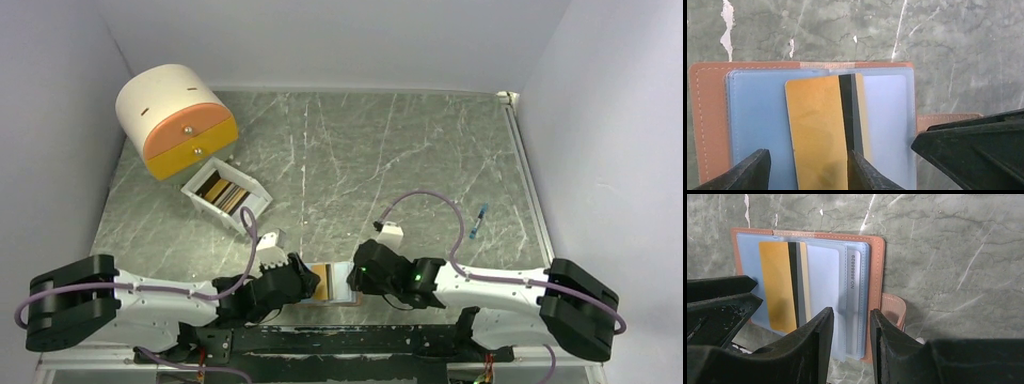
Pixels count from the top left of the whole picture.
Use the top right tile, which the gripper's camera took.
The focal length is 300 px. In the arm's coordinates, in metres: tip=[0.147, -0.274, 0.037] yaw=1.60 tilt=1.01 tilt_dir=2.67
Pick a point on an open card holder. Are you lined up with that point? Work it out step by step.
Open card holder: pixel (754, 138)
Where the gripper would land if lowered straight down: (801, 156)
Gap right in the picture ≈ -0.026 m
Gap up in the picture ≈ 0.011 m
Picture right, in the arm's axes = (cos(yaw), sin(yaw)) = (cos(1.60), sin(1.60)) = (-0.029, 1.000)
Picture up, in the arm's axes = (-sin(yaw), cos(yaw)) = (-1.000, -0.029)
Move = gap right × picture right + gap up × picture up = -0.026 × (-0.029, 1.000) + 0.011 × (-1.000, -0.029) = (-0.010, -0.026) m
New position = tip + move = (0.147, -0.274) + (-0.010, -0.026) = (0.137, -0.300) m
Distance to move = √((-0.010)² + (-0.026)²) = 0.028 m
Lined up (within 0.02 m)? 0.028 ≥ 0.02, so no
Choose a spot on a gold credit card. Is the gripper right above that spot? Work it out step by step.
Gold credit card: pixel (816, 138)
Where the gripper would land if lowered straight down: (801, 156)
Gap right in the picture ≈ 0.009 m
Gap up in the picture ≈ 0.010 m
Picture right, in the arm's axes = (cos(yaw), sin(yaw)) = (cos(1.60), sin(1.60)) = (-0.029, 1.000)
Picture up, in the arm's axes = (-sin(yaw), cos(yaw)) = (-1.000, -0.029)
Move = gap right × picture right + gap up × picture up = 0.009 × (-0.029, 1.000) + 0.010 × (-1.000, -0.029) = (-0.010, 0.009) m
New position = tip + move = (0.147, -0.274) + (-0.010, 0.009) = (0.137, -0.265) m
Distance to move = √((-0.010)² + 0.009²) = 0.013 m
Lined up (within 0.02 m)? 0.013 < 0.02, so yes
